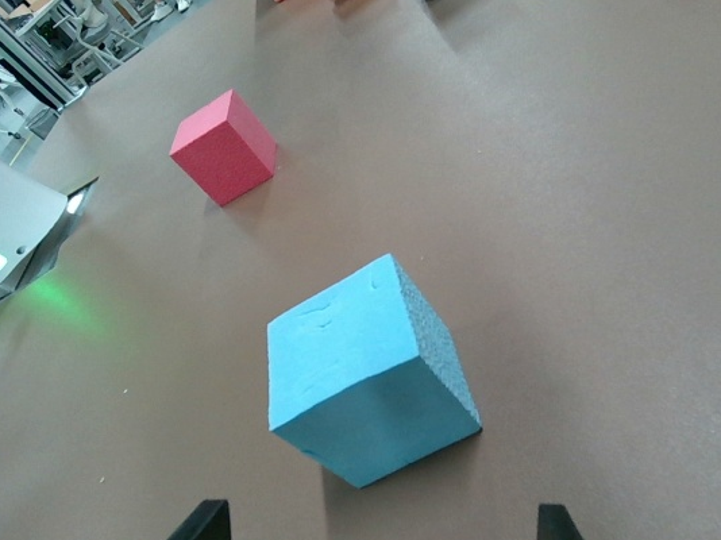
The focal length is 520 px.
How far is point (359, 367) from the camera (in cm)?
18.7
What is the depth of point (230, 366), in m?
0.327
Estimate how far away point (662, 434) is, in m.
0.187
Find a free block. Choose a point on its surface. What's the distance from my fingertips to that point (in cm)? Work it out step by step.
Where the fingertips would meet: pixel (388, 515), depth ≈ 16.4 cm
Free block: pixel (370, 396), depth ≈ 18.9 cm
Ahead = object depth - fingertip depth = 18.9 - 16.4 = 2.5 cm
Right of the fingertips ≈ -0.8 cm
Down from the fingertips ≈ -3.4 cm
Total distance = sqrt(ahead^2 + right^2 + down^2) = sqrt(2.5^2 + (-0.8)^2 + (-3.4)^2) = 4.3 cm
